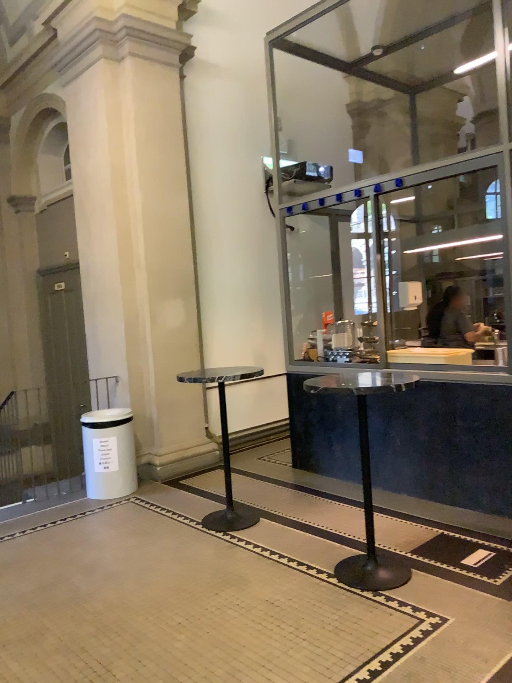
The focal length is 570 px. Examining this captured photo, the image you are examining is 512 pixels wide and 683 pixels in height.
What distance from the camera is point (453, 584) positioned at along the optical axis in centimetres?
304

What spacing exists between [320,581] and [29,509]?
2.62 metres

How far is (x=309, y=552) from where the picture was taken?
11.6 ft

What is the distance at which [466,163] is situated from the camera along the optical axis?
3.97 meters

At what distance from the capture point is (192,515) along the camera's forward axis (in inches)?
170

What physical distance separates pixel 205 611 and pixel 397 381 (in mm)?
2341

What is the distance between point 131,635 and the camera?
9.10ft

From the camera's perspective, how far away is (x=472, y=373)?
4066 millimetres

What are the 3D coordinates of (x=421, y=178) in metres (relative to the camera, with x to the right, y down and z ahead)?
(1.23, -1.14, 4.19)

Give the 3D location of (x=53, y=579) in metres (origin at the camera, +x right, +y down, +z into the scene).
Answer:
(-1.21, 1.47, 3.41)

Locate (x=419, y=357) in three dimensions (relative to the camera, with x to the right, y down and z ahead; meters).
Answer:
(1.29, 0.19, 4.49)

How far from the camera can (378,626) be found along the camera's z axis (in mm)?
2688

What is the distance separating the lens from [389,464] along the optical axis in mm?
4629

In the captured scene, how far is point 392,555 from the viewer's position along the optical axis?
11.2ft

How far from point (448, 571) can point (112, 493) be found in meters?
2.77

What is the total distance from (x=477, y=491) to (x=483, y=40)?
334 centimetres

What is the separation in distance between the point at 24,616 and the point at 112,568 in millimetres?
604

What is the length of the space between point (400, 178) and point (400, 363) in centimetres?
143
